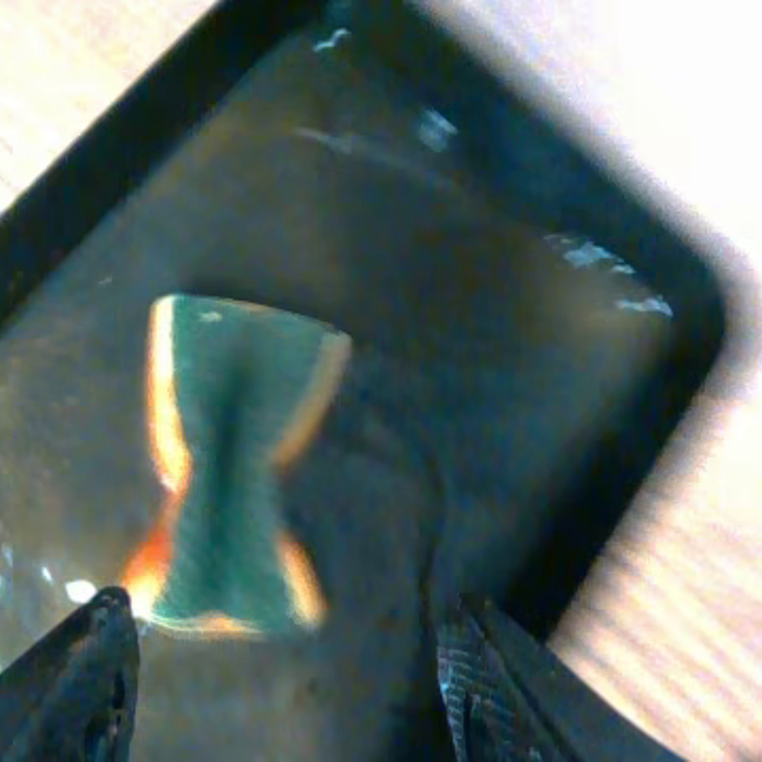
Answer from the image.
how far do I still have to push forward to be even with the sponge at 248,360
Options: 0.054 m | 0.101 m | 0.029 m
0.101 m
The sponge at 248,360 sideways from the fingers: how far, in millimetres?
Left: 11 mm
